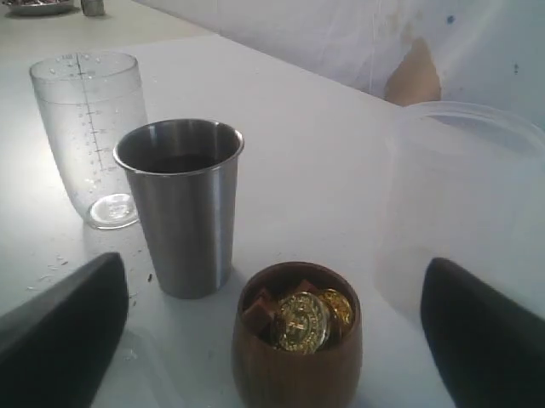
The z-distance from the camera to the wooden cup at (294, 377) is 20.2 centimeters.
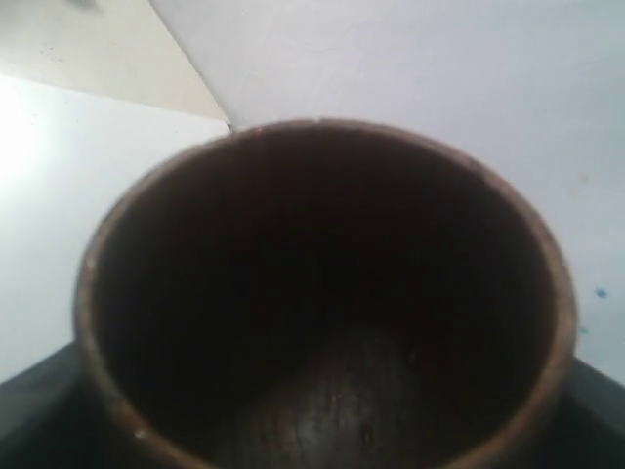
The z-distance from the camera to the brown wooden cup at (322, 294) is 12.7 centimeters.
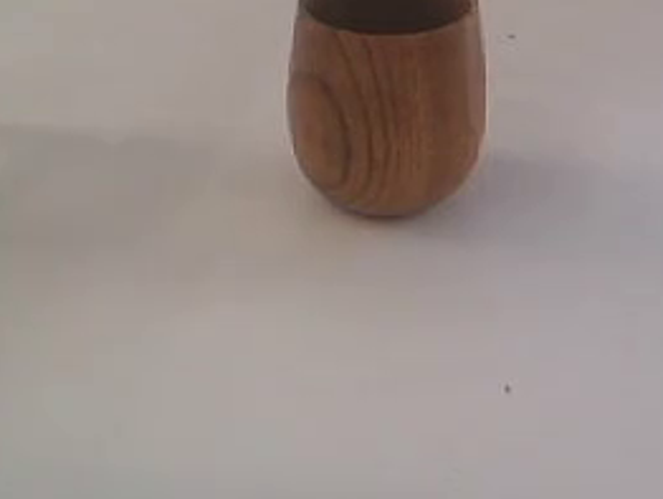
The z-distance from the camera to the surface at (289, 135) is 55.9 centimeters.
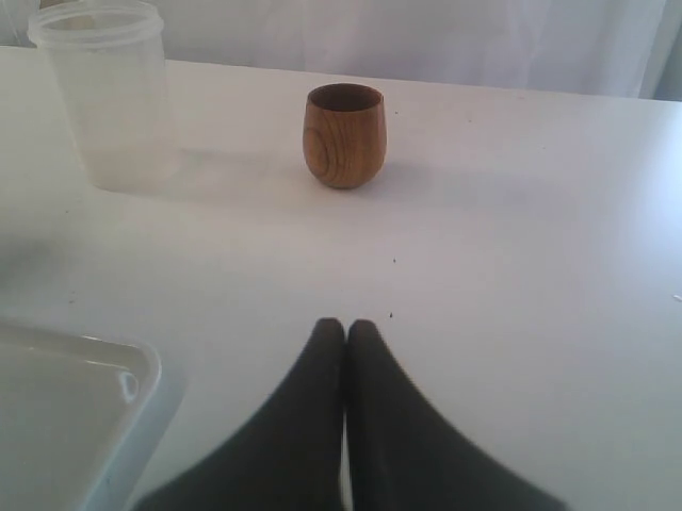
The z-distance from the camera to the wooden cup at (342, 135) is 47.3 centimeters.
